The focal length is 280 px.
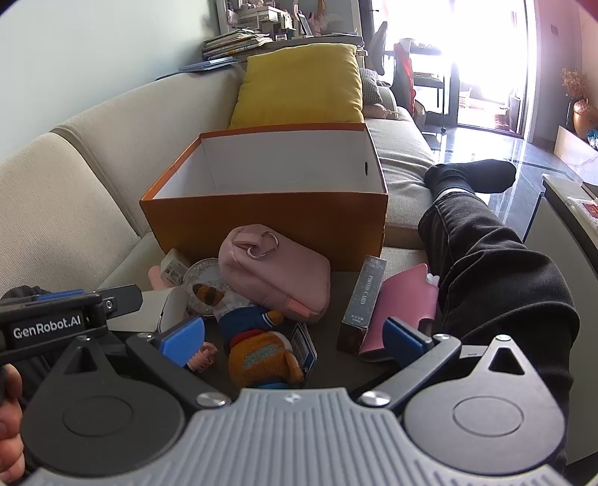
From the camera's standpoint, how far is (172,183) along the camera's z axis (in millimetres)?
410

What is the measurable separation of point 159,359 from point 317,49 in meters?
1.121

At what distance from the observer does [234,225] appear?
33.7 centimetres

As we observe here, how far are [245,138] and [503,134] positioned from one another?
266.5cm

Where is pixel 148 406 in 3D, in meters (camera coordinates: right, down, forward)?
(-0.032, 0.033, 0.052)

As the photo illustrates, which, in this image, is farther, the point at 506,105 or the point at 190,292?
the point at 506,105

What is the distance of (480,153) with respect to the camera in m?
1.654

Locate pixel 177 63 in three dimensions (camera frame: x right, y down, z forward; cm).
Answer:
(-48.2, -83.1, 92.0)

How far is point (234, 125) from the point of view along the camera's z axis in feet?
2.917

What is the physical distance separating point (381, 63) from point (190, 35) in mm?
1138

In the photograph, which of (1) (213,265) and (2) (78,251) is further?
(2) (78,251)

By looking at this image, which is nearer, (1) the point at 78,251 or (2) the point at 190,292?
(2) the point at 190,292

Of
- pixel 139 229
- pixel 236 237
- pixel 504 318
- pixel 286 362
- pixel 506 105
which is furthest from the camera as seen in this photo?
pixel 506 105

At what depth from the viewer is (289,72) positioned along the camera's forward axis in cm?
86.2

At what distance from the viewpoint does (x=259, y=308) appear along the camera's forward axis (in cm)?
27.3

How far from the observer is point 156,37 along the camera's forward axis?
0.762 meters

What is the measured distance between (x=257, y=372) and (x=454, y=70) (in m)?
2.574

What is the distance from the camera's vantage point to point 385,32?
1228 mm

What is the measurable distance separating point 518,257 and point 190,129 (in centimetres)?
81.3

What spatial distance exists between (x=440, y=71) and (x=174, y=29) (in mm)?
2007

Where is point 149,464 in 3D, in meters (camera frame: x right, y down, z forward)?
(-0.026, 0.037, 0.036)

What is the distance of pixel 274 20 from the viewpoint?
1.227 meters

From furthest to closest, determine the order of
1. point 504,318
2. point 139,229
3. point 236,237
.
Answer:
1. point 139,229
2. point 236,237
3. point 504,318
